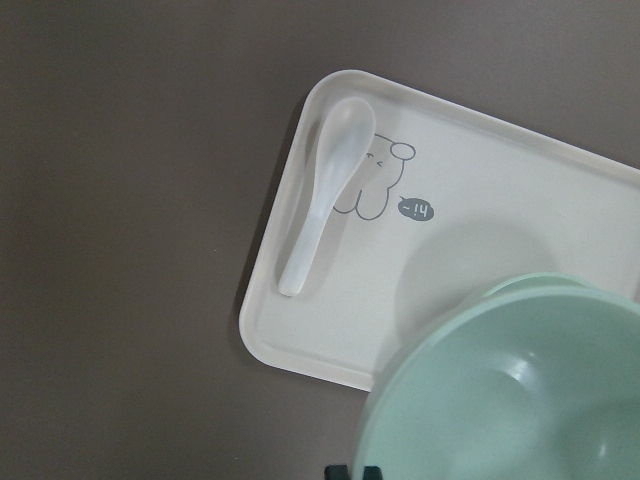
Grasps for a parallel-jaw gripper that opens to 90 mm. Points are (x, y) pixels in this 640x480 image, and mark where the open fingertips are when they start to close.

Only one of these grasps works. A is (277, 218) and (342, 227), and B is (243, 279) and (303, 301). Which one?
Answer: A

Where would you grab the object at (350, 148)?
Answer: [[288, 184], [347, 212]]

